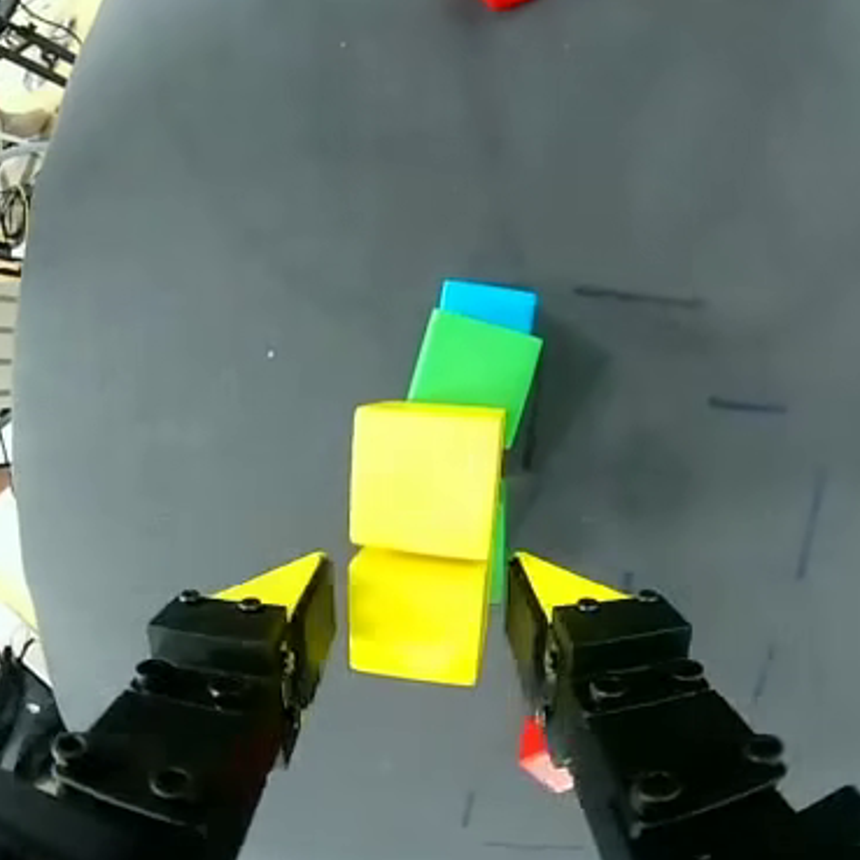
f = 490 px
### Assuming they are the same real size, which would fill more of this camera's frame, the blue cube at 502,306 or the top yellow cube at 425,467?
The top yellow cube.

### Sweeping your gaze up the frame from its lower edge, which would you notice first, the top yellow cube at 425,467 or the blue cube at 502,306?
The top yellow cube.

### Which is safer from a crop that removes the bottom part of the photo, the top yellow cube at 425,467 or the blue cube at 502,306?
The blue cube.

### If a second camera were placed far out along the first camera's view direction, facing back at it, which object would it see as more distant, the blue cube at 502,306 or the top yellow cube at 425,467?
The top yellow cube.

